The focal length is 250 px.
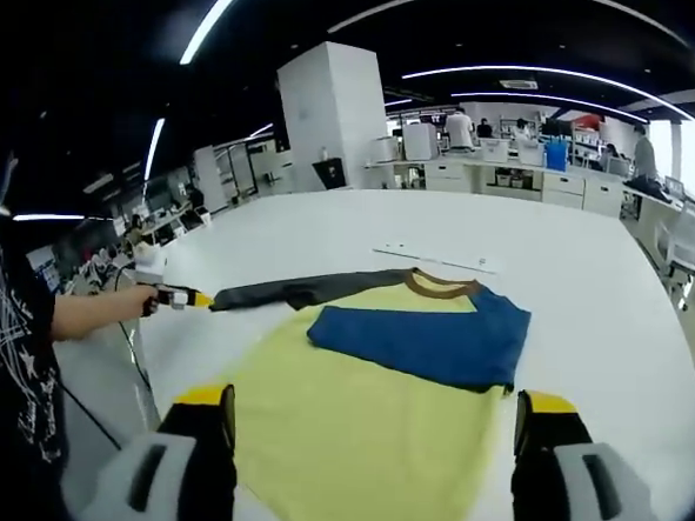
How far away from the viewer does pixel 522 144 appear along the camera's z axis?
165.0cm

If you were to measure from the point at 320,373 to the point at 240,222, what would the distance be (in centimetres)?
118.5

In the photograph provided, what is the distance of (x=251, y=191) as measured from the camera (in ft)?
20.67

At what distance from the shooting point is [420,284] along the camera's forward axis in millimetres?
427

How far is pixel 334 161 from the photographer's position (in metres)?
2.76

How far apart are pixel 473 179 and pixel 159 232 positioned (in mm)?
5238

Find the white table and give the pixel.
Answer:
(593, 281)

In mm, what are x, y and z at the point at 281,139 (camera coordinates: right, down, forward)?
(-1017, -1820, 3323)

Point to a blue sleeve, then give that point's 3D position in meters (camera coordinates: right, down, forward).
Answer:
[422, 335], at (0.101, 0.102, 0.314)

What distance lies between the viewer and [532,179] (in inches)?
136.36

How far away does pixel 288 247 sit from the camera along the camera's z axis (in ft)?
2.44

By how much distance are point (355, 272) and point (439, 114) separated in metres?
5.41

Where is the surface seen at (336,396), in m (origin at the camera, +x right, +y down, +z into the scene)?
(-0.015, 0.160, 0.260)

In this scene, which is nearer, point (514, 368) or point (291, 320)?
point (514, 368)

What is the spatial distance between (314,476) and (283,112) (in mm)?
3799

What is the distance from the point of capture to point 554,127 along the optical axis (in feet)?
11.22

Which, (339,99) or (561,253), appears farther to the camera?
(339,99)

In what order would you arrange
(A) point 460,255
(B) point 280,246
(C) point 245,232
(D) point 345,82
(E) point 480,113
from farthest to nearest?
(E) point 480,113
(D) point 345,82
(C) point 245,232
(B) point 280,246
(A) point 460,255

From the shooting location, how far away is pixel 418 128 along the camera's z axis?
217.5 centimetres
